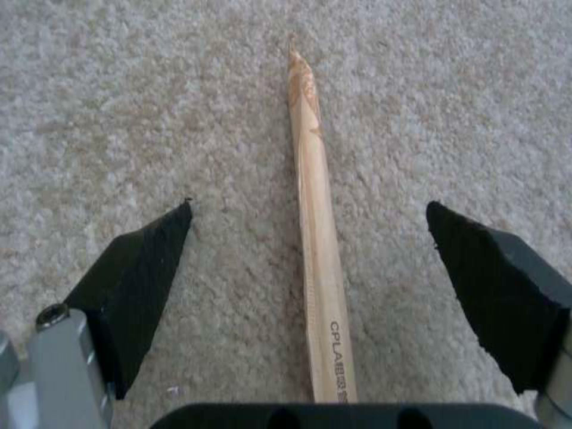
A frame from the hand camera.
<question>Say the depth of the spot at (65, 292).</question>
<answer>roughly 10 cm</answer>
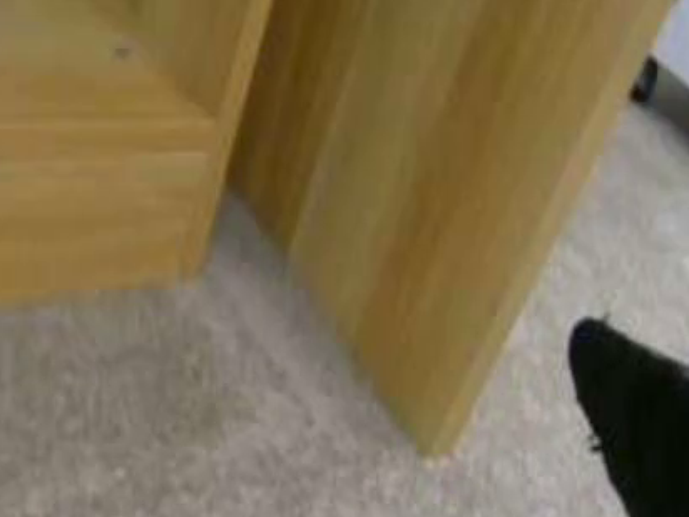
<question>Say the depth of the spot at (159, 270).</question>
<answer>roughly 52 cm</answer>
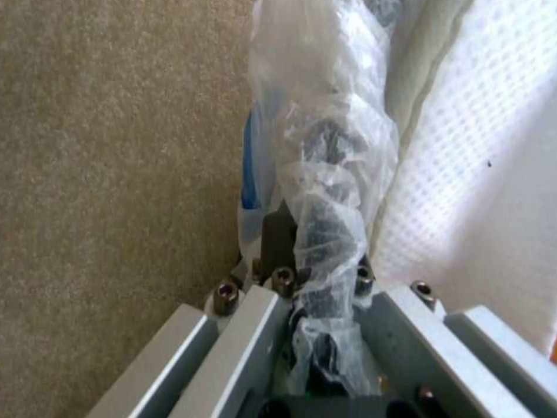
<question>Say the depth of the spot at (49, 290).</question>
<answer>roughly 29 cm</answer>
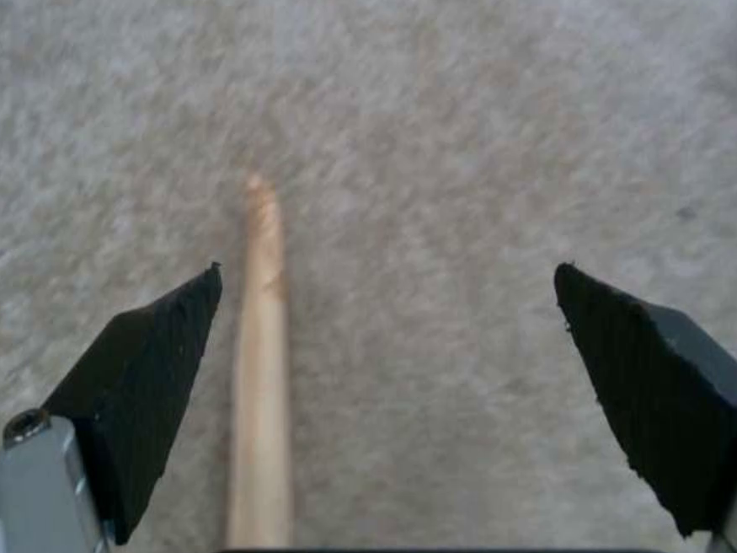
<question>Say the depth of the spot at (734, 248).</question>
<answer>roughly 21 cm</answer>
